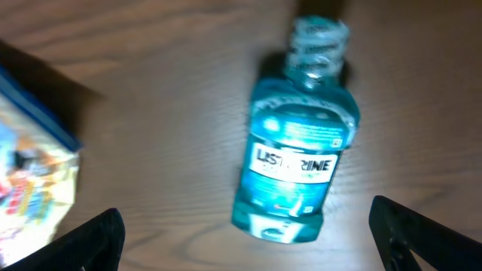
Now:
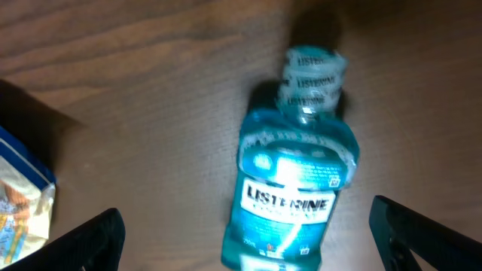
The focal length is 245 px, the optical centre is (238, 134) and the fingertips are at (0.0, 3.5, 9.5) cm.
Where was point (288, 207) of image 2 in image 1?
[293, 167]
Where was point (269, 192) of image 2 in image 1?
[276, 153]
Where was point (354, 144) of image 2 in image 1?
[355, 108]
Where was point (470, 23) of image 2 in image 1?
out of view
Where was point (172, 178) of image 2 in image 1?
[185, 146]
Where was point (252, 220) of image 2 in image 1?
[261, 180]
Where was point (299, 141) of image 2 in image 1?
[305, 105]
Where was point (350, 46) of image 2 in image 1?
[354, 16]
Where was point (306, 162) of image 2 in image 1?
[310, 123]
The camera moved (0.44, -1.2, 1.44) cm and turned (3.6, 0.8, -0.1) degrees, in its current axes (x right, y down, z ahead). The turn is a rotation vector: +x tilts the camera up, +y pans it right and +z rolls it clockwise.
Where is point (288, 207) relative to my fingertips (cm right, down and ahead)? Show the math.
Match in image 1: (293, 167)
Lens distortion: small
Without the rotation = (293, 167) rotated by (-3.6, -0.8, 0.1) degrees = (290, 183)
Shift in y = 183 - 207 = -24 px
Pixels from centre = 183 - 134 = 49 px
Depth = (focal length * move down - pixels from centre * move ahead) / shift = (245 * (-1.2) - 49 * 1.44) / (-24) = (-294 - 70.56) / (-24) = -364.56 / (-24) = 15.2 cm
Right of the camera = (x - centre x) * depth / focal length = (288 - 238) * 15.2 / 245 = 3.1 cm
Down from the camera = (y - centre y) * depth / focal length = (207 - 134) * 15.2 / 245 = 4.5 cm
Offset = (right, down, depth) - fingertips = (3.1, 4.5, 15.2) - (0.0, 3.5, 9.5) = (3.1, 1.0, 5.7) cm
Is that point where the fingertips would close? no
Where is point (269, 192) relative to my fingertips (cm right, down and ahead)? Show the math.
Match in image 1: (276, 153)
Lens distortion: small
Without the rotation = (276, 153) rotated by (-3.6, -0.8, 0.1) degrees = (273, 169)
Shift in y = 169 - 192 = -23 px
Pixels from centre = 169 - 134 = 35 px
Depth = (focal length * move down - pixels from centre * move ahead) / shift = (245 * (-1.2) - 35 * 1.44) / (-23) = (-294 - 50.4) / (-23) = -344.4 / (-23) = 15.0 cm
Right of the camera = (x - centre x) * depth / focal length = (269 - 238) * 15.0 / 245 = 1.9 cm
Down from the camera = (y - centre y) * depth / focal length = (192 - 134) * 15.0 / 245 = 3.6 cm
Offset = (right, down, depth) - fingertips = (1.9, 3.6, 15.0) - (0.0, 3.5, 9.5) = (1.9, 0.1, 5.5) cm
Is that point where the fingertips would close? no
